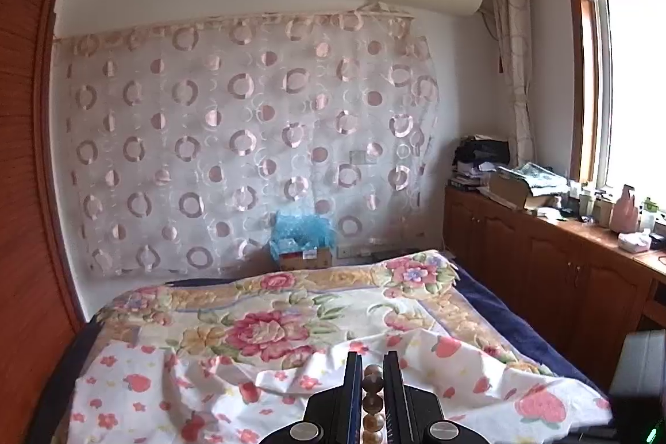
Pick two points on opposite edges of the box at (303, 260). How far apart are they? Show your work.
Physical size: about 29.4 cm
Opposite edges: (279, 264), (331, 256)
Size in pixels = sqrt((331 - 279)^2 + (264 - 256)^2) = 53 px
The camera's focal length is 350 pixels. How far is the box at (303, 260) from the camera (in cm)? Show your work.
Depth = focal length * physical size / size in pixels = 350 * 29.4 / 53 = 194.2 cm
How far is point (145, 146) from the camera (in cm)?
156.9
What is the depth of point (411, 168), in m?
2.152
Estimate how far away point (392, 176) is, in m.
2.134
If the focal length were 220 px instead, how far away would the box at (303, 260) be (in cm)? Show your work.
Depth = focal length * physical size / size in pixels = 220 * 29.4 / 53 = 122.0 cm
